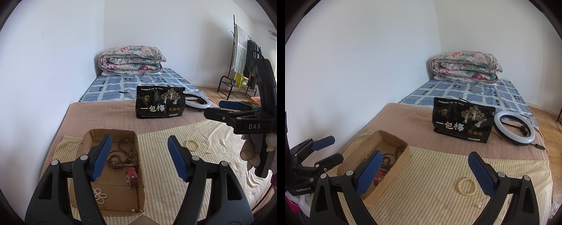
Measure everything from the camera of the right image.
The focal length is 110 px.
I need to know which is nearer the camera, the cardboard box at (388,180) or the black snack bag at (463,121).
The cardboard box

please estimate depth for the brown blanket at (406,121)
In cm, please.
Approximately 54.9 cm

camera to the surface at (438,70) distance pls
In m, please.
Approximately 1.023 m

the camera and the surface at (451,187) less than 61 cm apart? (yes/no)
Yes

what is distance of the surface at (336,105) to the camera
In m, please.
Approximately 0.386 m

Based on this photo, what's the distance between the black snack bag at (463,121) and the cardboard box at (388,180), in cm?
Approximately 32.6 cm

